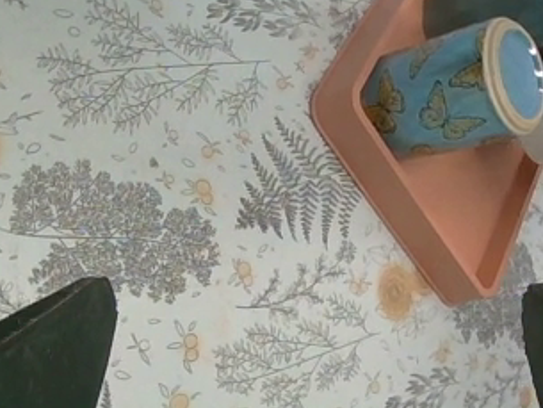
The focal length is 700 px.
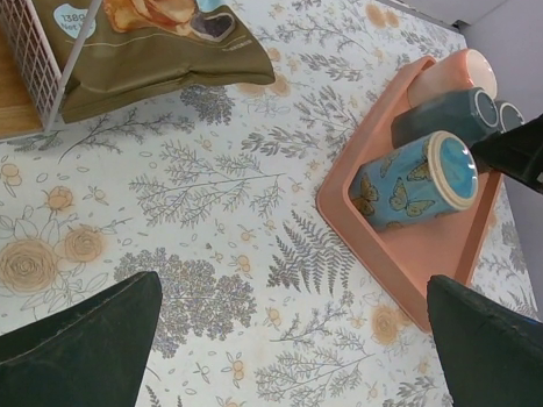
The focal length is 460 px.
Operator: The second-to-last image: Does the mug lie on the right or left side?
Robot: Right.
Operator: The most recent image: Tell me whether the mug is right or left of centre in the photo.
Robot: Right.
